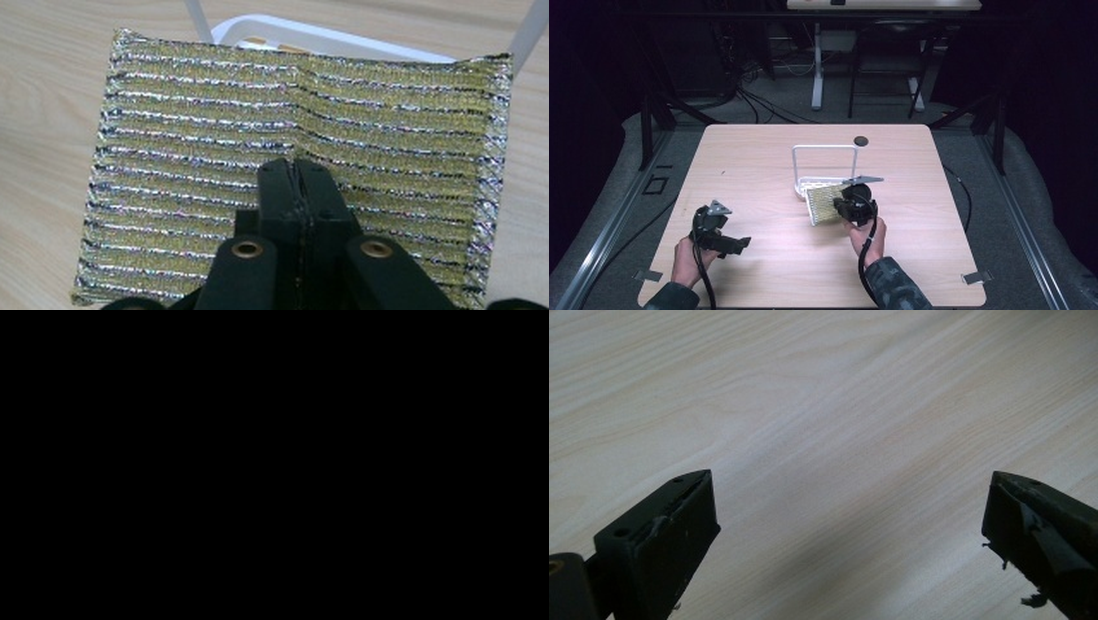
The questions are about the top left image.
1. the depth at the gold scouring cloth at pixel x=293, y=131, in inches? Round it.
5 in
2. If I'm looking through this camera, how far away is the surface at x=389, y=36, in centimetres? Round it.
25 cm
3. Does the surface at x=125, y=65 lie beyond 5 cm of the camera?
Yes
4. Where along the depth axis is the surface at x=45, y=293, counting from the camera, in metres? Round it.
0.20 m
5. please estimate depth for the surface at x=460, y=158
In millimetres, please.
107 mm
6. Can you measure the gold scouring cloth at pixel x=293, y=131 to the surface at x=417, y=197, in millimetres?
41 mm
